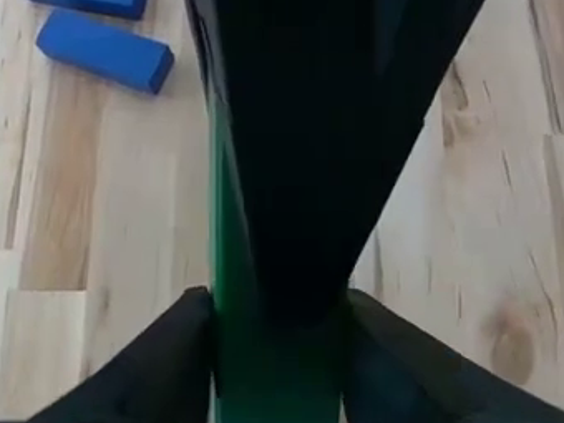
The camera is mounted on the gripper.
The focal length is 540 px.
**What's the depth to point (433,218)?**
26.0 cm

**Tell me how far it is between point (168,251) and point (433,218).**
12.8 cm

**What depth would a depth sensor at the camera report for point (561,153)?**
26.3 cm

